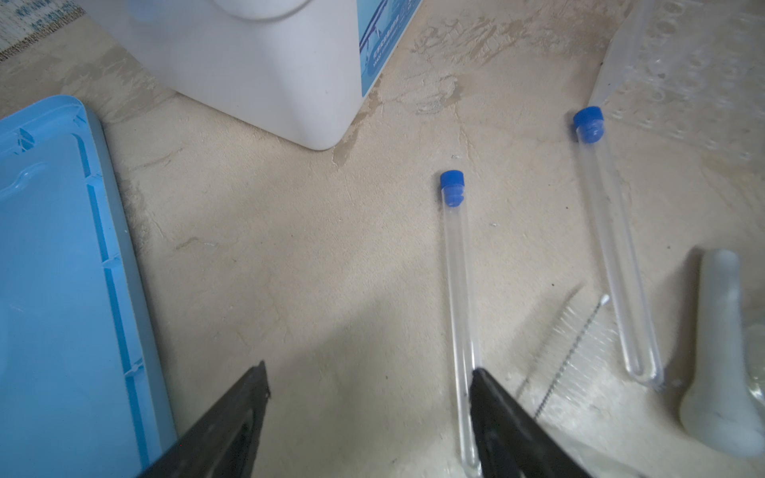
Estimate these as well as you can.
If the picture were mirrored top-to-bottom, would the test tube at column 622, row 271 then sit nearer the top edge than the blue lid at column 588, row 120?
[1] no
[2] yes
[2] yes

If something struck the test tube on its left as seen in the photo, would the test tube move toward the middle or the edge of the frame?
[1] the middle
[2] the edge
[2] the edge

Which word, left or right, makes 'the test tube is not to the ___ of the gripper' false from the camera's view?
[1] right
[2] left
[1] right

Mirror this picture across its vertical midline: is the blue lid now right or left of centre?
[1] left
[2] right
[1] left

